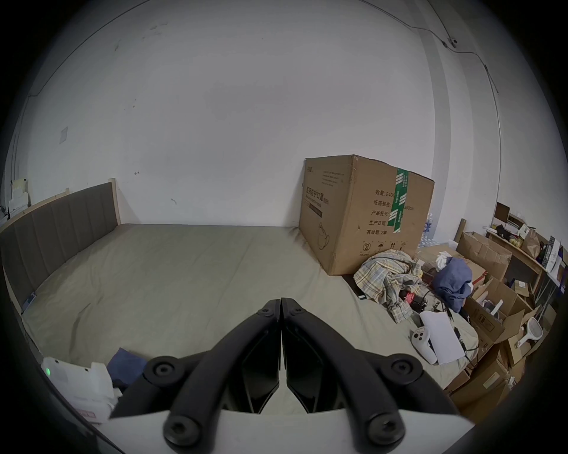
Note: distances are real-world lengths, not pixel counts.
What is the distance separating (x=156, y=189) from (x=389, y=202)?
54.75 inches

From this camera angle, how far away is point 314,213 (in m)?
0.909

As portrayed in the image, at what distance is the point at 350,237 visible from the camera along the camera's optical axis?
2.053 feet

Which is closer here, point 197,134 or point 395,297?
point 395,297

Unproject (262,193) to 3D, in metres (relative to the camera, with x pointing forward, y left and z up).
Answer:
(1.095, 0.140, 0.225)

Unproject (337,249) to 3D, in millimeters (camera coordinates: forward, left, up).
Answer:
(645, -214, -86)

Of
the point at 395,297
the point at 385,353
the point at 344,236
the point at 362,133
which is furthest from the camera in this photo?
the point at 362,133

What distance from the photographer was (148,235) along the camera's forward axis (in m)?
0.837

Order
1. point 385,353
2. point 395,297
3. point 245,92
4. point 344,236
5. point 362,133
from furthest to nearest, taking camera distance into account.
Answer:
point 362,133 > point 245,92 > point 344,236 > point 395,297 > point 385,353

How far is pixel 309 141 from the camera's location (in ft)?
3.304

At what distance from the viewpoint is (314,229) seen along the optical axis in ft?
2.919

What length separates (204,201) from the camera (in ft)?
3.444

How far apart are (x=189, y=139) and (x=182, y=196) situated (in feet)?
1.281

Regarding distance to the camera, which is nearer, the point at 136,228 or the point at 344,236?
the point at 344,236

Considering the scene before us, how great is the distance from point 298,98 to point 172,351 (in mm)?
1349

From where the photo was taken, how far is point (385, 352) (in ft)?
1.047

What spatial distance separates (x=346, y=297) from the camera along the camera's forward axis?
552 mm

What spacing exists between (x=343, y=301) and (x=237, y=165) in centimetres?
95.0

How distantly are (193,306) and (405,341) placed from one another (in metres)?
0.659

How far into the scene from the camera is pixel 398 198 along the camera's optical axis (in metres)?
0.596

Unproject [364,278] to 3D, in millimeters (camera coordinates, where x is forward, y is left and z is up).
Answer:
(584, -309, -199)

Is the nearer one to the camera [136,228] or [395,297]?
[395,297]

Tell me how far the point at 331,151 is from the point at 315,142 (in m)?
0.126
